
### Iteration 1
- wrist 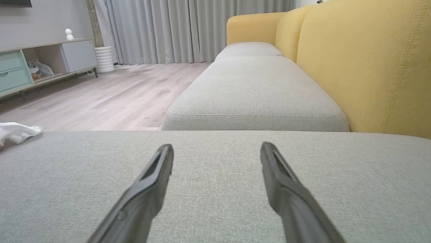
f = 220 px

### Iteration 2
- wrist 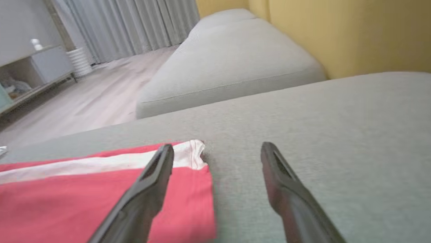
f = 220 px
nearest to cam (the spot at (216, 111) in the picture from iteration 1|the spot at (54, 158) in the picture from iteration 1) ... the spot at (54, 158) in the picture from iteration 1
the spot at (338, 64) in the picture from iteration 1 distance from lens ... 0.778 m
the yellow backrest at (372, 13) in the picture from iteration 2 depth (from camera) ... 0.439 m
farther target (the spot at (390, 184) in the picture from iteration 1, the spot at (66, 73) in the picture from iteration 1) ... the spot at (66, 73) in the picture from iteration 1
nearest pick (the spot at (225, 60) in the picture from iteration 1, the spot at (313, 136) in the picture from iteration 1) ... the spot at (313, 136) in the picture from iteration 1
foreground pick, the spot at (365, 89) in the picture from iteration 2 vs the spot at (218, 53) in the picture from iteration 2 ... the spot at (365, 89) in the picture from iteration 2
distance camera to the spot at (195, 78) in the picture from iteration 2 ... 0.638 m
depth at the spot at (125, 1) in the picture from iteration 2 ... 3.336 m
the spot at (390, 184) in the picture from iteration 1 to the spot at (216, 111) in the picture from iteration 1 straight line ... 0.450 m
